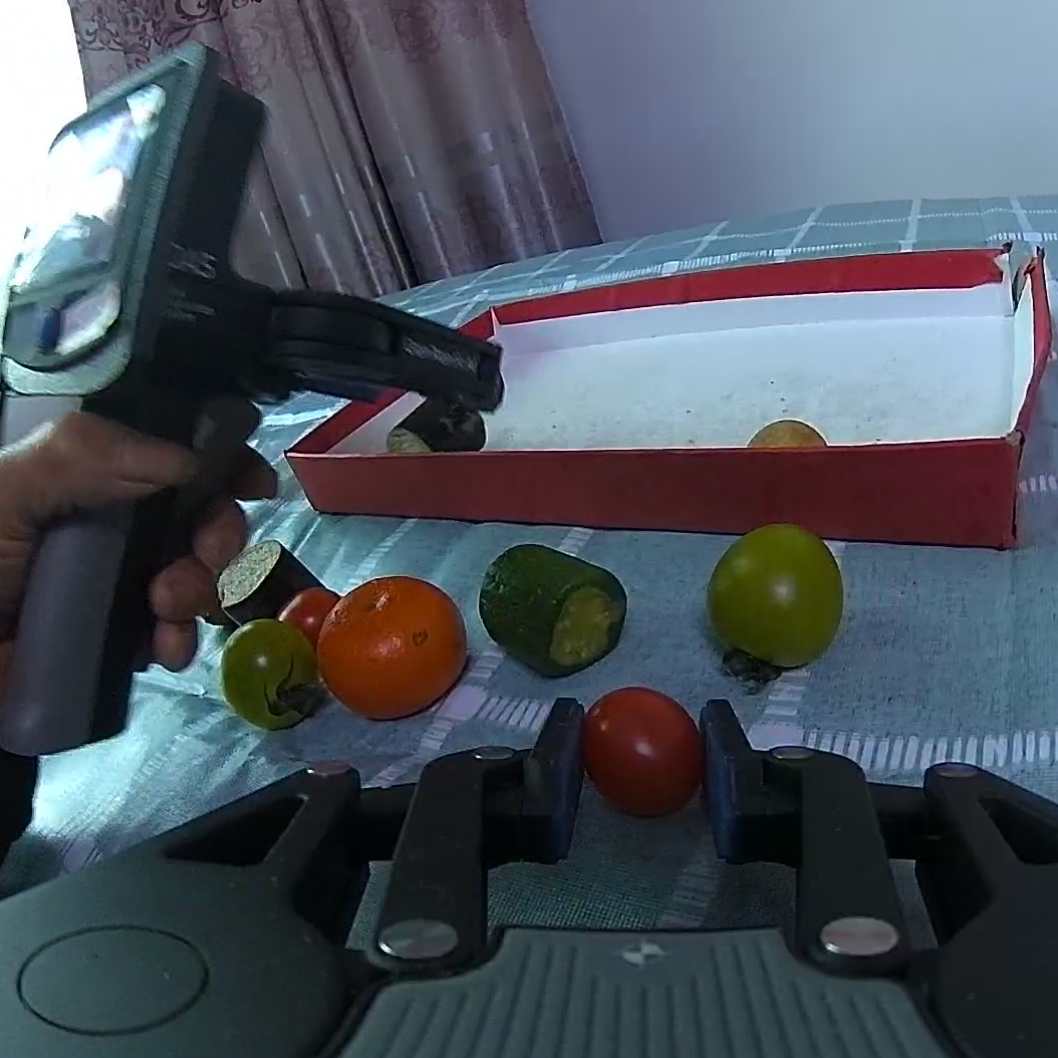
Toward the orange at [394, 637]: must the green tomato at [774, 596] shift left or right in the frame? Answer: left
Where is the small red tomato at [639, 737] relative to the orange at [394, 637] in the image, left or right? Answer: right
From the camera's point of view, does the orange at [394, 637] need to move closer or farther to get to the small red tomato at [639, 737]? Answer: closer
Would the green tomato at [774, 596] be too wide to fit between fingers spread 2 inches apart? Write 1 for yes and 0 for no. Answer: 0
